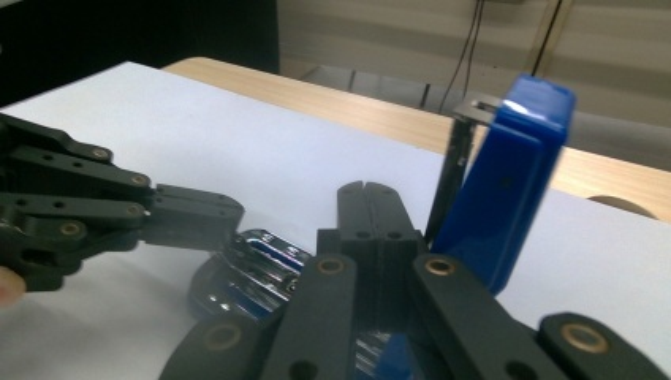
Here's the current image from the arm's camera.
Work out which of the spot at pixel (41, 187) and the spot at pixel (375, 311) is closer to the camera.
The spot at pixel (375, 311)
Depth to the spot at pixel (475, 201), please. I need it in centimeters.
7.0 cm
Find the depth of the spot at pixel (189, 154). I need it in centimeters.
28.2 cm
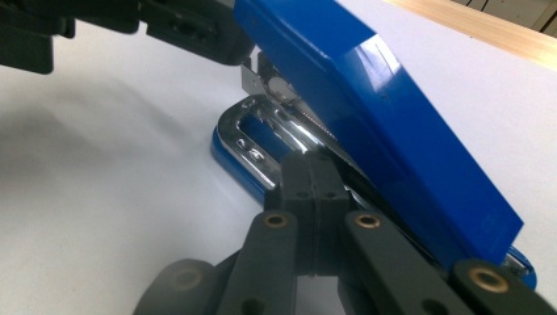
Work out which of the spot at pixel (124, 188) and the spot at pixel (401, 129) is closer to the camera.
The spot at pixel (401, 129)
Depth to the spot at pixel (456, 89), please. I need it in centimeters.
17.0 cm
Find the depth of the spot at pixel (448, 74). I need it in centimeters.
17.8 cm
